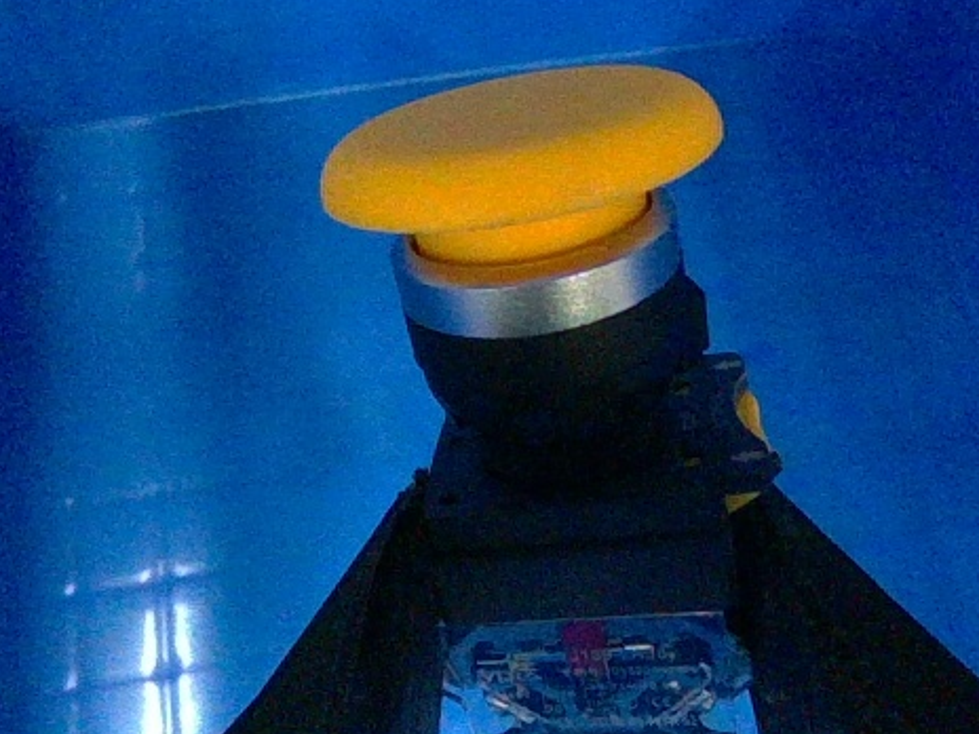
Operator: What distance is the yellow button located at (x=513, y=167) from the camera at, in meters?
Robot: 0.072 meters
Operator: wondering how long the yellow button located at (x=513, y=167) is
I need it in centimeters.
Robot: 3.8 centimeters
